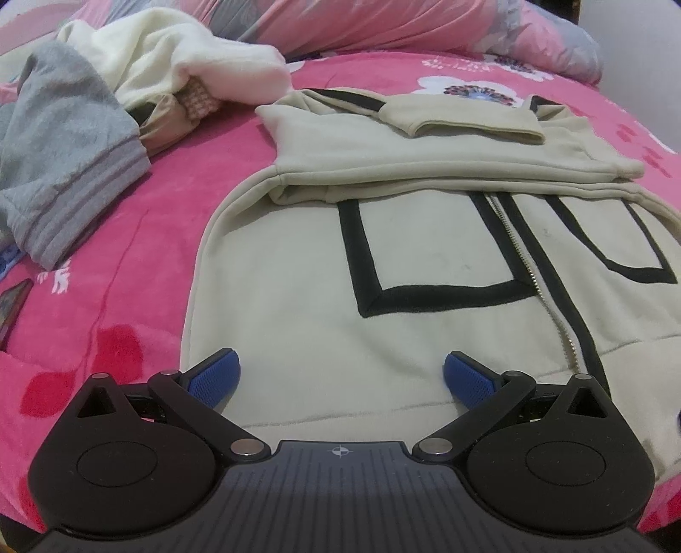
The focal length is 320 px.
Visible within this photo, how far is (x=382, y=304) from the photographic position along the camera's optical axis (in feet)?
0.532

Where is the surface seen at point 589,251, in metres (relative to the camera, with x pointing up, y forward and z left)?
(0.019, 0.173, -0.174)

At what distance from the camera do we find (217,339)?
15.3 cm

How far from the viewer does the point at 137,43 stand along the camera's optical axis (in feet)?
0.916

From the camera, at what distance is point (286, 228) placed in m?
0.219

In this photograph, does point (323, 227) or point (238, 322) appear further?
point (323, 227)

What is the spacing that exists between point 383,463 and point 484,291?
138mm

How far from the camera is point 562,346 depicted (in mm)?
135

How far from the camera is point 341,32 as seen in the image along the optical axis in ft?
1.762

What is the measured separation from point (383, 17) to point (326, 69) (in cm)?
20.1

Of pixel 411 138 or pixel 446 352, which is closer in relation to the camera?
pixel 446 352

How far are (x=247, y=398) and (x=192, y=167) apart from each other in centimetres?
27.6

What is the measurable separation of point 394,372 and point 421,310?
37mm

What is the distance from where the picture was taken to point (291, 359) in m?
0.147

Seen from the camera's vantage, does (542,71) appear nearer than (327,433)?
No

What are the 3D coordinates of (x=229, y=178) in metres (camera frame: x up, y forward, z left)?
(0.094, 0.277, 0.107)

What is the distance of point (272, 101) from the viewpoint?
16.19 inches

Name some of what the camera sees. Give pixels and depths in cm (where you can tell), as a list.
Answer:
- pink bed [127, 255]: 21.6 cm
- cream garment [179, 56]: 27.2 cm
- bright pink fleece blanket [139, 238]: 22.8 cm
- beige zip jacket [297, 297]: 17.3 cm
- grey garment [64, 144]
